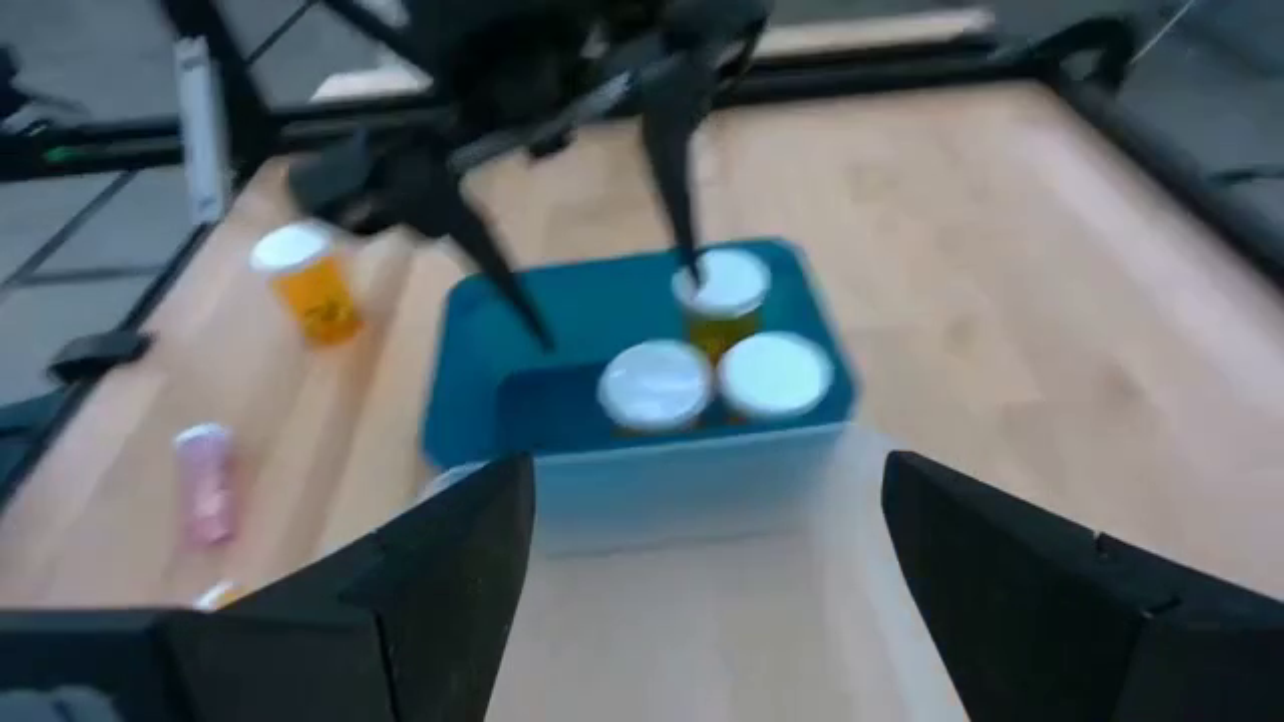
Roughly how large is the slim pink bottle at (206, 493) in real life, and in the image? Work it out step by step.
Physical size: about 6.3 cm
Edges: (202, 426), (209, 544)
Size in pixels = sqrt((209 - 202)^2 + (544 - 426)^2) = 118 px
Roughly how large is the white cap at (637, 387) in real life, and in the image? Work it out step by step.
Physical size: about 4.8 cm
Edges: (598, 387), (711, 387)
Size in pixels = 711 - 598 = 113 px
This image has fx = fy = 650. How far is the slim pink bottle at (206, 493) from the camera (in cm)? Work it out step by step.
Distance from the camera = focal length * physical size / size in pixels = 650 * 6.3 / 118 = 34.7 cm
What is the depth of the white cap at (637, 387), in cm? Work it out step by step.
Distance from the camera = focal length * physical size / size in pixels = 650 * 4.8 / 113 = 27.6 cm
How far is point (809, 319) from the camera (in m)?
0.313
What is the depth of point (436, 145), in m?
0.228
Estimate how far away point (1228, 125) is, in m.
2.087
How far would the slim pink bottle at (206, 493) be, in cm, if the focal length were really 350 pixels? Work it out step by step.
Distance from the camera = focal length * physical size / size in pixels = 350 * 6.3 / 118 = 18.7 cm
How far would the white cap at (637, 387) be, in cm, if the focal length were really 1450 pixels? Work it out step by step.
Distance from the camera = focal length * physical size / size in pixels = 1450 * 4.8 / 113 = 61.6 cm
